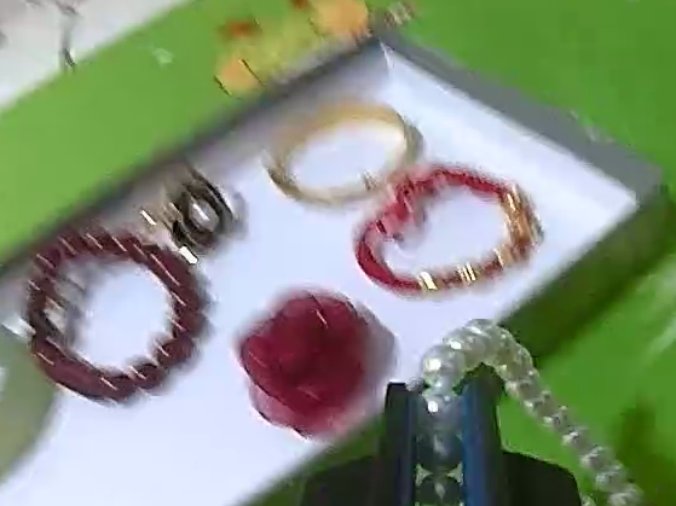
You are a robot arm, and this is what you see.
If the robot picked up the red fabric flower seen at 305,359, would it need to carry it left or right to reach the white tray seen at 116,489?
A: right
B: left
B
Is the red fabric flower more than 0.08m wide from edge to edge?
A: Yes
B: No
B
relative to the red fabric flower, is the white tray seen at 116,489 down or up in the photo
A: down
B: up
A
